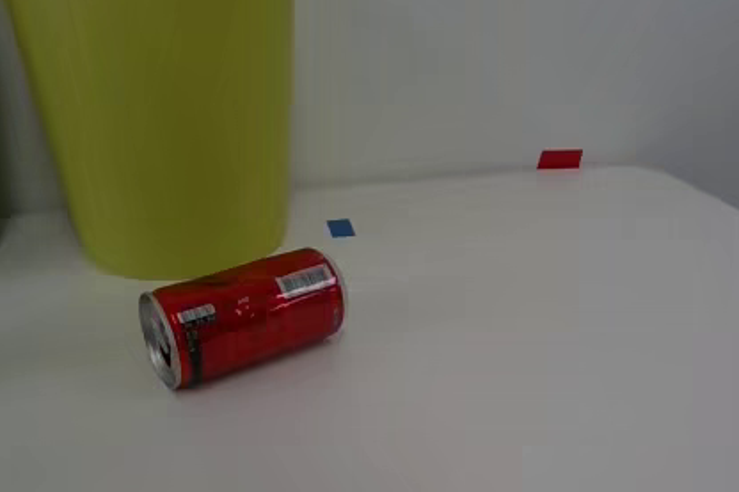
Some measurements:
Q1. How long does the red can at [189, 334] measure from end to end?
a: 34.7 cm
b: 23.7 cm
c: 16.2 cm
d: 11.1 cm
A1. d: 11.1 cm

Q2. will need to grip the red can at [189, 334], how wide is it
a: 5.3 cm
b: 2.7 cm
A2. a: 5.3 cm

